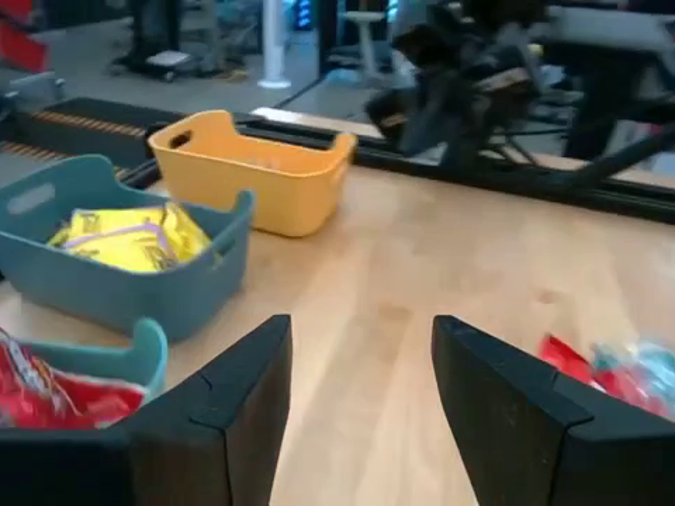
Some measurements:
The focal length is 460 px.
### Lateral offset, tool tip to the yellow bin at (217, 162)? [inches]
Left: 4.8 inches

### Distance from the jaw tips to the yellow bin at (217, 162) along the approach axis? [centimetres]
~35.6 centimetres

